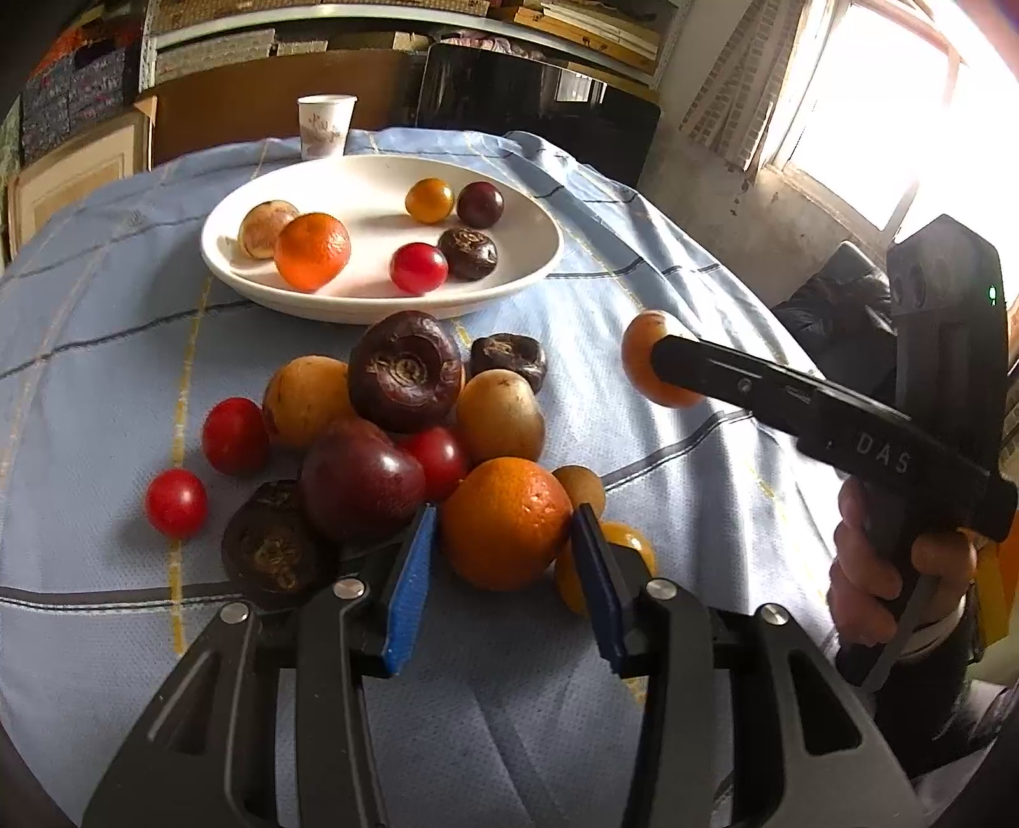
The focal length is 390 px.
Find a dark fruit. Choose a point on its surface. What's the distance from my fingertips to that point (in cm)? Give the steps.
Where the fingertips would meet: pixel (503, 522), depth ≈ 13.1 cm
Dark fruit: pixel (405, 378), depth ≈ 12.2 cm
Ahead = object depth - fingertip depth = 12.2 - 13.1 = -0.9 cm
Right of the fingertips ≈ -3.1 cm
Down from the fingertips ≈ -4.8 cm
Straight-line distance = √(ahead² + right² + down²) = √((-0.9)² + (-3.1)² + (-4.8)²) = 5.8 cm
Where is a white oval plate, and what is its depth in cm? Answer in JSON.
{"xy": [362, 191], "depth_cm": 29.5}
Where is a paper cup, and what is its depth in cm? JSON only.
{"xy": [323, 116], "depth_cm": 31.1}
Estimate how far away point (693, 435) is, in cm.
21.4
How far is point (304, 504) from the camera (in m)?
0.108
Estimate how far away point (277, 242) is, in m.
0.174
